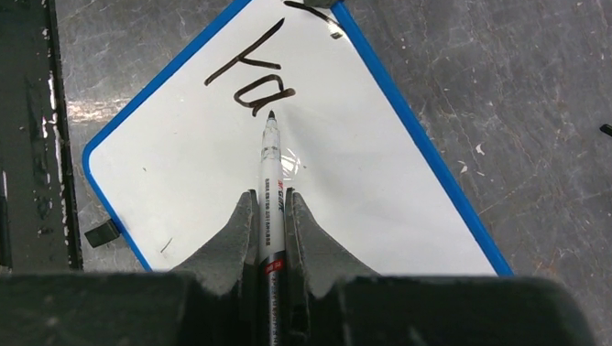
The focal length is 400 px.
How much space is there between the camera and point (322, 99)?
0.628 ft

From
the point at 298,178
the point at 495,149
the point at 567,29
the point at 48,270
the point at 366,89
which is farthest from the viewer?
the point at 567,29

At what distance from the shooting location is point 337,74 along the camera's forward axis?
18.5 cm

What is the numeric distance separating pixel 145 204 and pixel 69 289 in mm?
240

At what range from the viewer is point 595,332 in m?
0.399

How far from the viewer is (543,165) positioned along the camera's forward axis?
39.6 cm

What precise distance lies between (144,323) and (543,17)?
0.483m

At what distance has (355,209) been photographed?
8.05 inches

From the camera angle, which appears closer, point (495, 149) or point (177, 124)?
point (177, 124)

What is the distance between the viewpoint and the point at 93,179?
0.874 ft

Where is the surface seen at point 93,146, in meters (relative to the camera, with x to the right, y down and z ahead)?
(-0.143, -0.018, 0.256)

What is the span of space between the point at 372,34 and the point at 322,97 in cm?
19.6

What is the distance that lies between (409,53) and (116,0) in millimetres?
256

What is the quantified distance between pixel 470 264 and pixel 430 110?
20.5 centimetres

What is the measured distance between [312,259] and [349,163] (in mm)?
118

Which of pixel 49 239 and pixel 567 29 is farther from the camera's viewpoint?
pixel 567 29

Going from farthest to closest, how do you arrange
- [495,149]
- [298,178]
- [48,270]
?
[495,149] → [48,270] → [298,178]

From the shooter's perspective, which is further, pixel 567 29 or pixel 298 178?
pixel 567 29

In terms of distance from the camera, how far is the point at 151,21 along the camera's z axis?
0.309 meters

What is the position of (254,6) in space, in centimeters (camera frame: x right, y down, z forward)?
(-2.5, -8.0, 18.7)

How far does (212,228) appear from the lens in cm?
24.2

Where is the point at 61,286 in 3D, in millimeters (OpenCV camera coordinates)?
(-21, 10, 32)

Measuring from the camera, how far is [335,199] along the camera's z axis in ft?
0.677
